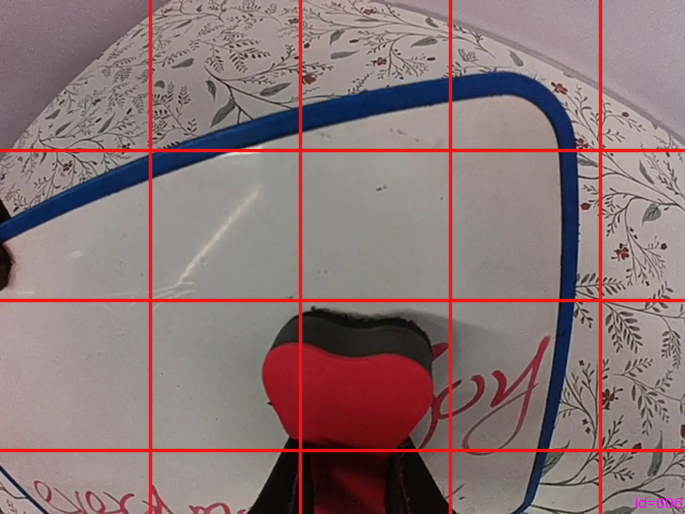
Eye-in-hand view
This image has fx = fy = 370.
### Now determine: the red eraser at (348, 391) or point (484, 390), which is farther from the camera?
point (484, 390)

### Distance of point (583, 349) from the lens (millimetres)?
204

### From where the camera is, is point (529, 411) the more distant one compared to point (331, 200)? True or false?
true

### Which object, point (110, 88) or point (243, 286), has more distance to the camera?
point (110, 88)

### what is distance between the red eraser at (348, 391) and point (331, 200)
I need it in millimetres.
42

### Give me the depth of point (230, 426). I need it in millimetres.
106

